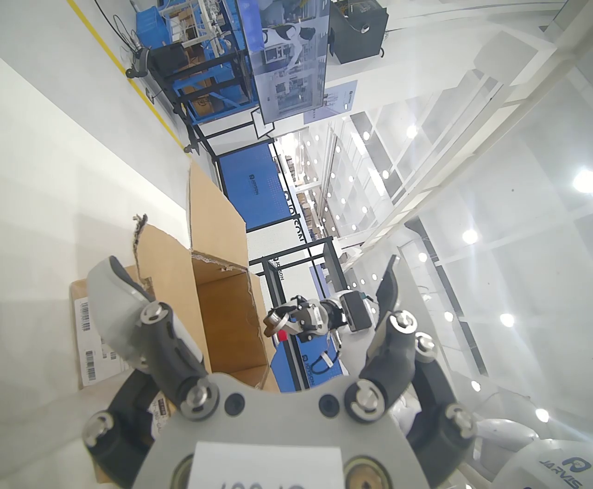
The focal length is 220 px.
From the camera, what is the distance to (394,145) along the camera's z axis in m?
4.755

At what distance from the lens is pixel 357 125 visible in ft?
16.161

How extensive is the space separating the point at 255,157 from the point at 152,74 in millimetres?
1872

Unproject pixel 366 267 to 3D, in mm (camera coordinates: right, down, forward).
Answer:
(2286, 527, 6084)

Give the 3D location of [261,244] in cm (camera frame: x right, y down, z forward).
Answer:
(-32.4, -5.2, 325.1)

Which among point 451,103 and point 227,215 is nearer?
point 227,215

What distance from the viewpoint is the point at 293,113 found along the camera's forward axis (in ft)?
9.023

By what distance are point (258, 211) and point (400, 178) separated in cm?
361.7

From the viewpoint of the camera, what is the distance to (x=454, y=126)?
12.999 feet

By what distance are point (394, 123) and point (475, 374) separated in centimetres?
554.7

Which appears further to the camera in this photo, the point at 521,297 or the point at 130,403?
the point at 521,297

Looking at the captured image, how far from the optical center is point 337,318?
455 mm

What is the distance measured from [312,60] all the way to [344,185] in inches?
149.97

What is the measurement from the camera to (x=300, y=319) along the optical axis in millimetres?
444

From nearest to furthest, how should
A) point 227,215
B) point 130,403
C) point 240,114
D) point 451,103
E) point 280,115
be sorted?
point 130,403, point 227,215, point 280,115, point 240,114, point 451,103

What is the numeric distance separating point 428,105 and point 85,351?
218.16 inches

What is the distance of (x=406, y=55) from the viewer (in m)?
3.002

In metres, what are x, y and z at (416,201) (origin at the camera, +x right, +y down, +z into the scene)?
(3.004, -1.057, 4.938)

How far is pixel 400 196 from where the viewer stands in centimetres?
519.0

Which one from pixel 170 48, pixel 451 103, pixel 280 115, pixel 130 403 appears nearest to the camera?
pixel 130 403

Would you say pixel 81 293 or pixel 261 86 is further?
pixel 261 86

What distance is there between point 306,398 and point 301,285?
3.141 meters

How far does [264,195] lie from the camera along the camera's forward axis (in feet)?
11.274
